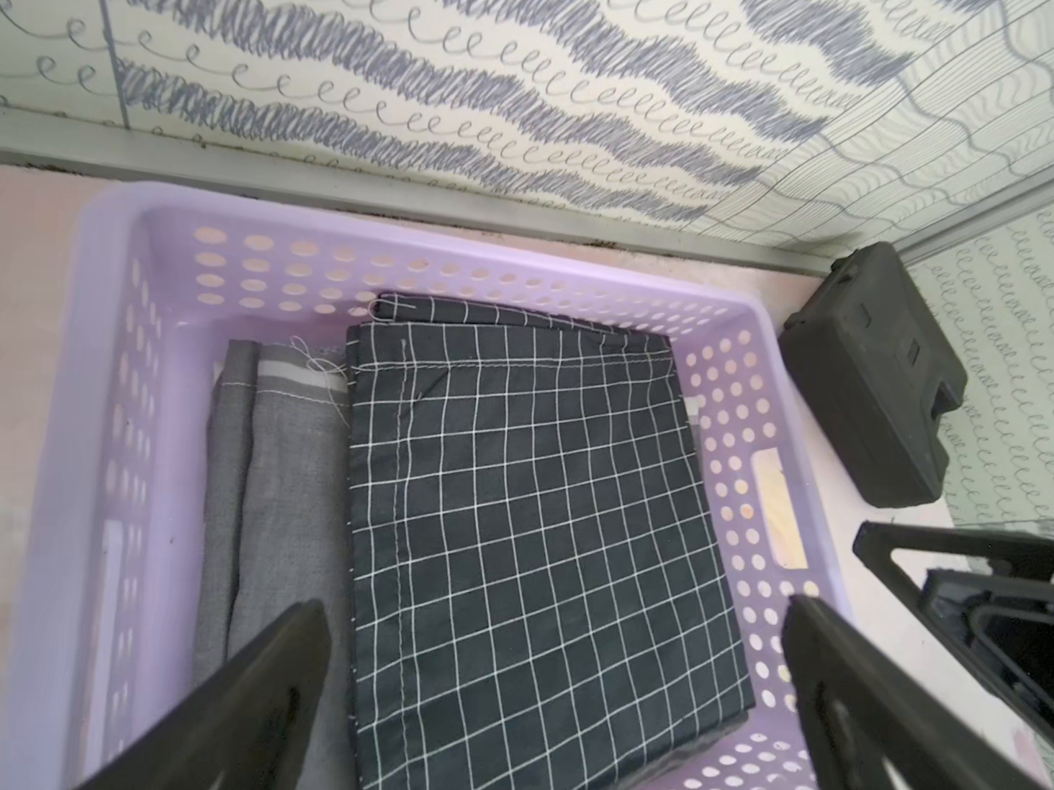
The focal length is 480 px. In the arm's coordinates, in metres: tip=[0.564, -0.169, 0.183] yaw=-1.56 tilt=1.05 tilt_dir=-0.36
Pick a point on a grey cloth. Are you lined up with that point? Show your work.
Grey cloth: pixel (293, 516)
Going straight down, the gripper lands at: (394, 624)
Error right in the image: about -0.043 m
Error up in the image: about 0.035 m
Image right, in the arm's axes = (cos(yaw), sin(yaw)) = (cos(-1.56), sin(-1.56)) = (0.011, -1.000)
Image up, in the arm's axes = (-sin(yaw), cos(yaw)) = (1.000, 0.011)
Move = error right * image right + error up * image up = -0.043 * (0.011, -1.000) + 0.035 * (1.000, 0.011) = (0.035, 0.043) m
Target = tip + move = (0.564, -0.169) + (0.035, 0.043) = (0.599, -0.126) m
Distance to move = sqrt(0.035^2 + 0.043^2) = 0.055 m
Lined up (within 0.02 m)? 0.055 >= 0.02, so no
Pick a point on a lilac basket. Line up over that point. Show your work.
Lilac basket: pixel (197, 268)
Going straight down, the gripper lands at: (394, 624)
Error right in the image: about -0.093 m
Error up in the image: about 0.110 m
Image right, in the arm's axes = (cos(yaw), sin(yaw)) = (cos(-1.56), sin(-1.56)) = (0.011, -1.000)
Image up, in the arm's axes = (-sin(yaw), cos(yaw)) = (1.000, 0.011)
Move = error right * image right + error up * image up = -0.093 * (0.011, -1.000) + 0.110 * (1.000, 0.011) = (0.109, 0.094) m
Target = tip + move = (0.564, -0.169) + (0.109, 0.094) = (0.673, -0.075) m
Distance to move = sqrt(0.109^2 + 0.094^2) = 0.144 m
Lined up to begin with (within 0.02 m)? 0.144 >= 0.02, so no
